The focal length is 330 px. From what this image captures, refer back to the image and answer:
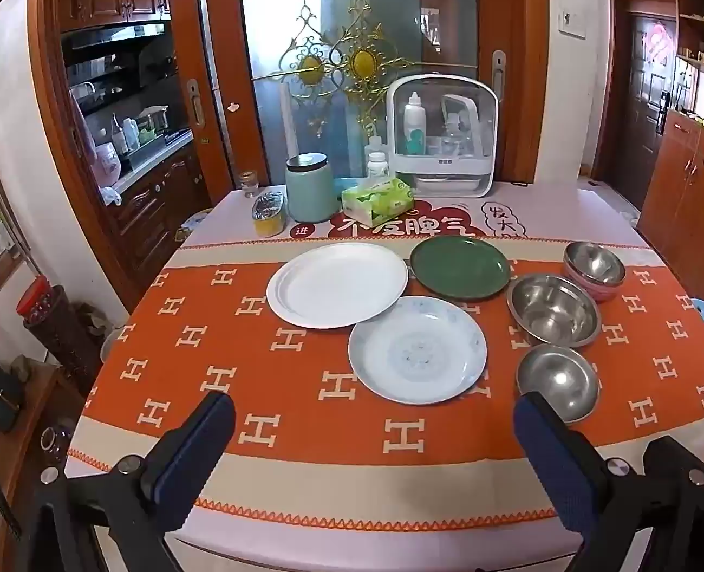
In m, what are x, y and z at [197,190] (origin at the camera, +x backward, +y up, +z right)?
(-1.928, 0.616, -0.995)

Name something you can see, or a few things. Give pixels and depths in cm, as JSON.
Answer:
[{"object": "patterned plate", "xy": [418, 349], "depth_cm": 43.3}, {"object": "counter", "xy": [287, 480], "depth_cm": 31.5}, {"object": "teal canister", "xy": [310, 186], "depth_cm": 67.2}, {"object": "green tissue box", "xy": [377, 200], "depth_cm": 67.0}, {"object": "white cabinet", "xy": [442, 136], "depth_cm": 70.9}]

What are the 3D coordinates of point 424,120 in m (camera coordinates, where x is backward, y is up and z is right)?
(-0.690, 0.384, 0.161)

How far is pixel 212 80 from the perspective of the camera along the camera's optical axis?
76.2cm

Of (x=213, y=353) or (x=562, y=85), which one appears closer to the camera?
(x=213, y=353)

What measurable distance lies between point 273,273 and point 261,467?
0.355 metres

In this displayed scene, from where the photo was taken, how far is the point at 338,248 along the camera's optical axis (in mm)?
613

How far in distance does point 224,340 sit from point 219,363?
0.044 meters

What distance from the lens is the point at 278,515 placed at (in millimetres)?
284

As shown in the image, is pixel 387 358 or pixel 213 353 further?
pixel 213 353

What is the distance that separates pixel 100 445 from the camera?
1.118 feet

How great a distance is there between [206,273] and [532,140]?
88.2 centimetres

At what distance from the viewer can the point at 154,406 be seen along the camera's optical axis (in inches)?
15.55

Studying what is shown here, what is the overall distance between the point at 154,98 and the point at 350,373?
95.15 inches

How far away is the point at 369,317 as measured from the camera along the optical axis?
1.496 ft

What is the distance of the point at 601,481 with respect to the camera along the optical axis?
0.053m

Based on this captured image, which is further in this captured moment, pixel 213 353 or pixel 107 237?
pixel 107 237

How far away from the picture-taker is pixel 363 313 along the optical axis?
0.478 metres
